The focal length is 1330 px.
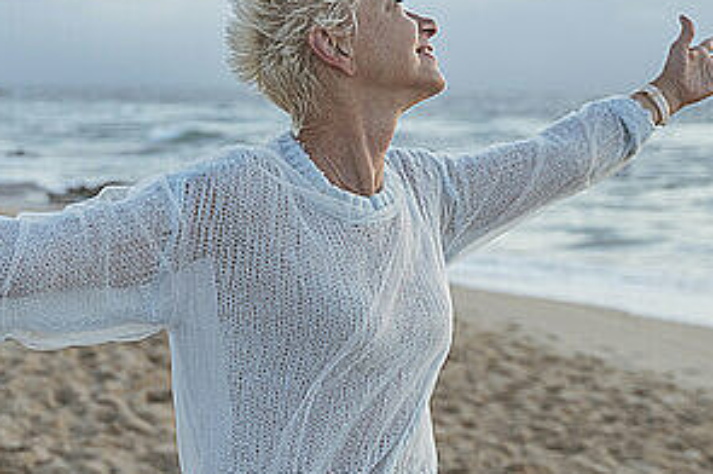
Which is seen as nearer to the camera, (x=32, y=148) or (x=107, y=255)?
(x=107, y=255)

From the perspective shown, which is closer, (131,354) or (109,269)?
(109,269)

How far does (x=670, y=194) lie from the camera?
67.1ft

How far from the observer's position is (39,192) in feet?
67.7

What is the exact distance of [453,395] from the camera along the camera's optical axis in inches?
283

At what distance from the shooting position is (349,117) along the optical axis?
1.83 m

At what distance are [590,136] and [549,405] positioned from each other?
5.10 m

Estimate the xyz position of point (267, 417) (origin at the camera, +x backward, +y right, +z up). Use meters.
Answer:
(-1.74, -0.12, -0.24)

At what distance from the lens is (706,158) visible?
89.6 ft

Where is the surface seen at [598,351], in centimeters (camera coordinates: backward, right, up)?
(-877, 158, -75)

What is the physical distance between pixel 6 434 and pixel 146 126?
32.8 meters

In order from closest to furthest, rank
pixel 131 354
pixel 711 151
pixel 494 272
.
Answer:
pixel 131 354, pixel 494 272, pixel 711 151

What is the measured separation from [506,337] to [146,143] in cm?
2388

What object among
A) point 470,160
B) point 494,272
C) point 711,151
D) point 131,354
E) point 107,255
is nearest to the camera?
point 107,255

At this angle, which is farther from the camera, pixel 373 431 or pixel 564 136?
pixel 564 136

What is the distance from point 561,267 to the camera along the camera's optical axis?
13.3 metres

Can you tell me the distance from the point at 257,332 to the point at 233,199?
0.18 metres

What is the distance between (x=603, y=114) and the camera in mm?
2220

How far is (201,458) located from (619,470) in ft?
14.8

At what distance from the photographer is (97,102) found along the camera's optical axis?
6016cm

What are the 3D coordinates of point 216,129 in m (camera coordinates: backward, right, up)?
(-34.81, -3.69, 2.83)

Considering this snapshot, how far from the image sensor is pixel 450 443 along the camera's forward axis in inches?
248

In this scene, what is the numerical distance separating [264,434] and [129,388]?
5.05m
